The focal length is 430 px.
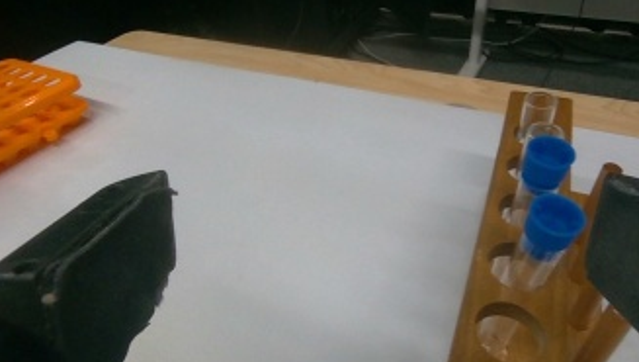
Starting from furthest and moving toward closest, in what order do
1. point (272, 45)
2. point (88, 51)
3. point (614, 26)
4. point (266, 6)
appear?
point (614, 26) > point (272, 45) > point (266, 6) > point (88, 51)

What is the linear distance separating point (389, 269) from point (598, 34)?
81.53 inches

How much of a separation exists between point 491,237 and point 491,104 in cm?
29.9

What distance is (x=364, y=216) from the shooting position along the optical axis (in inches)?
12.03

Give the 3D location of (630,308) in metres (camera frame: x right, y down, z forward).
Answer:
(0.056, 0.023, 0.075)

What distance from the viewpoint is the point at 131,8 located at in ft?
4.61

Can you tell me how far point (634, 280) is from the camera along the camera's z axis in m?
0.07

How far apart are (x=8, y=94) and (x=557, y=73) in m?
1.74

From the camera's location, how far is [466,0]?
6.369ft

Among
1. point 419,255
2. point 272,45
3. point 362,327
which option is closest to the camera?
point 362,327

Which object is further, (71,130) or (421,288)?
(71,130)

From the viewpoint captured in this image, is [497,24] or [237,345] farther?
[497,24]

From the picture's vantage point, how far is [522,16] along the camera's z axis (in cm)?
187.8

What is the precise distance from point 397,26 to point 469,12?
13.72 inches

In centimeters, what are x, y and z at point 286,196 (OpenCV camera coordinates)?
(-2.5, 1.2, 32.9)

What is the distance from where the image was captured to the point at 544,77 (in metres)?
1.59

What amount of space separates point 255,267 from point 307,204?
0.06m

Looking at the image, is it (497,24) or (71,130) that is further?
(497,24)

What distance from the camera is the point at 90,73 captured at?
20.85 inches

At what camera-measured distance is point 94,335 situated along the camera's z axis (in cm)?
6.6

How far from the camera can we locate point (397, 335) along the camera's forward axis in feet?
0.78

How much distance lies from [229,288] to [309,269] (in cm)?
5.2

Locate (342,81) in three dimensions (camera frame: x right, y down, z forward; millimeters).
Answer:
(28, -118, 499)
